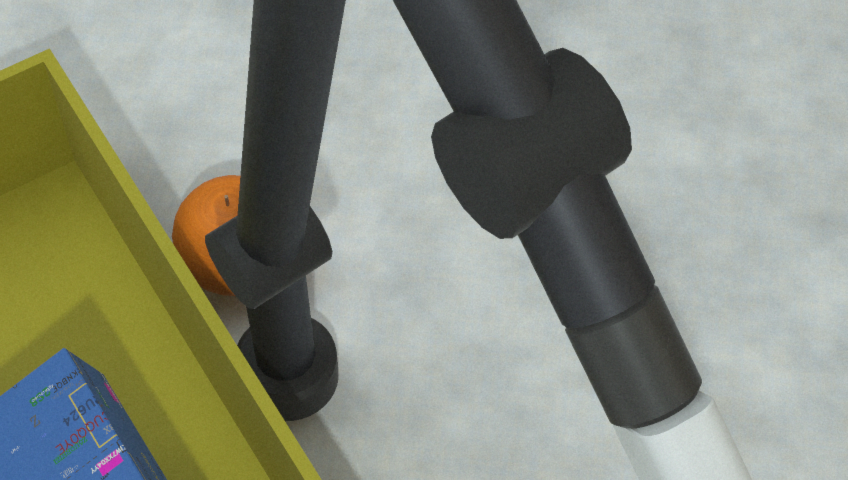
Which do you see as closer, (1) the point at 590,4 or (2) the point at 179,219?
(2) the point at 179,219

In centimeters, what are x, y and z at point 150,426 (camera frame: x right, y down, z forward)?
(-18.3, 12.5, 111.0)

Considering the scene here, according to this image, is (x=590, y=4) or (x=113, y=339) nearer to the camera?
(x=113, y=339)

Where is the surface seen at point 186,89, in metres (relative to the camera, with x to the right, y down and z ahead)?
(-0.181, -0.114, 1.264)

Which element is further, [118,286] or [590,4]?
[590,4]

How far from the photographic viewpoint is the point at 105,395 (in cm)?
98.5

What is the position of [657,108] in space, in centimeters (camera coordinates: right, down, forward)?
(17.6, -9.9, 125.3)

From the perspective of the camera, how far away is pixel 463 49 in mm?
598

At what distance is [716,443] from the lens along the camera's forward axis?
2.072 ft

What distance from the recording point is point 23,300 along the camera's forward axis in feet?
3.81

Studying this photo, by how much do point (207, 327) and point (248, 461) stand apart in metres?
0.12

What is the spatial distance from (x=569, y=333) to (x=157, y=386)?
541 millimetres

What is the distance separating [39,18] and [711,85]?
0.52 m

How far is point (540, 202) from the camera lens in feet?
2.01

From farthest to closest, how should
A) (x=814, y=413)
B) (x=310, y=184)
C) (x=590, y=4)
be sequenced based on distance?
(x=590, y=4)
(x=814, y=413)
(x=310, y=184)

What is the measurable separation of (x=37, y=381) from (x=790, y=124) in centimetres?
59.5

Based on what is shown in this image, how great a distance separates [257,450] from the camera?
107.8cm

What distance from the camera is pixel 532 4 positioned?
1307 mm

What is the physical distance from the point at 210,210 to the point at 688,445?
55.1 cm

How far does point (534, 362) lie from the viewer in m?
1.14

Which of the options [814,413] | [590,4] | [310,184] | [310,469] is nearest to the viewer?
[310,184]

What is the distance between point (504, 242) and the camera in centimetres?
119.0

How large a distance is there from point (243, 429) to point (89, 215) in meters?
0.22
